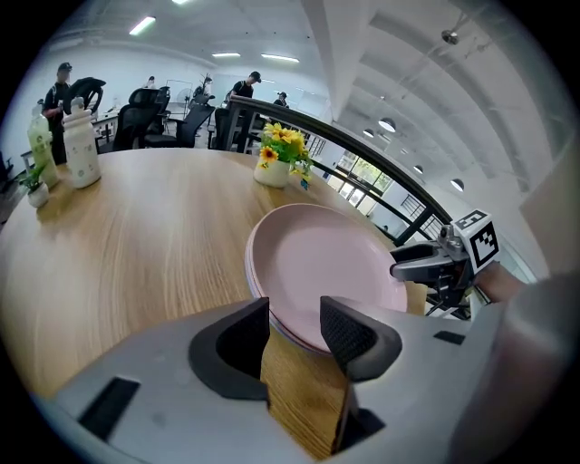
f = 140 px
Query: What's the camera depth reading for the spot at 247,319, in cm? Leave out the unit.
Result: 6.5
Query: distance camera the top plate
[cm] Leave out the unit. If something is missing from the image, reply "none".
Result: 17.9
